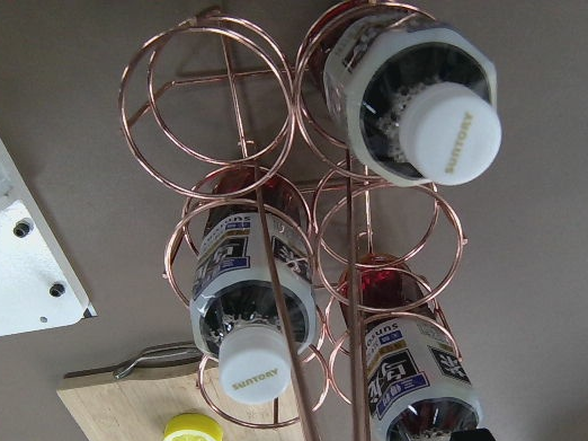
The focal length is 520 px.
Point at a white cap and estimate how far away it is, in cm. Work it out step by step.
Position in the image: (451, 129)
Edge pixels: (413, 97), (484, 168)
Size in the image = √((484 - 413)² + (168 - 97)²) = 100 px
Actual size ≈ 3.4 cm
Distance = focal length · actual size / size in the image = 520 · 3.4 / 100 = 17.7 cm
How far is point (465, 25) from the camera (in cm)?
34.7
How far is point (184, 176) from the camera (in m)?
0.405
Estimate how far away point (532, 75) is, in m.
0.365
